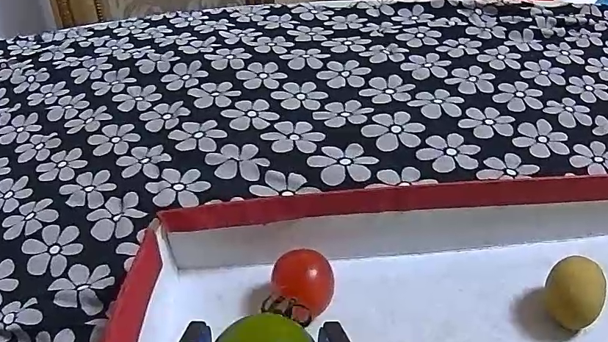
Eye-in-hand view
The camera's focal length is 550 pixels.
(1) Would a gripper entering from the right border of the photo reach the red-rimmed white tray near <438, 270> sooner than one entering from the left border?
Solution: yes
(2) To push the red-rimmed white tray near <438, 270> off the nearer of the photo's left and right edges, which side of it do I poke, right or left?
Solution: left
